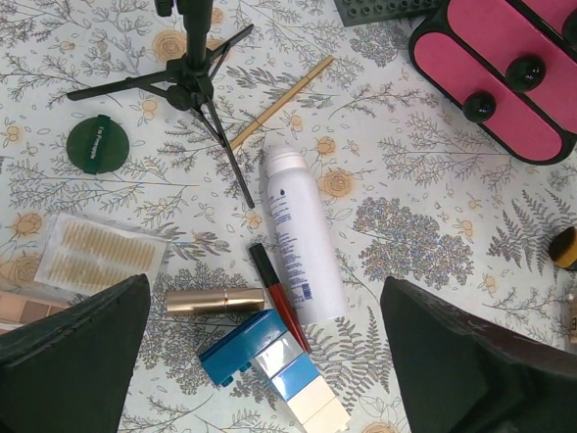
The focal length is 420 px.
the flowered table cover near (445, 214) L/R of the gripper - right
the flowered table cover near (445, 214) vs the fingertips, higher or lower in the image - higher
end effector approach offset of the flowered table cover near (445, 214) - 8.2 inches
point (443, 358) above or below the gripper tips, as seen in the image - below
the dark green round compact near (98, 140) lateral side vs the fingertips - left
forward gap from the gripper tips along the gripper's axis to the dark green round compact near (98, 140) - 8.3 inches
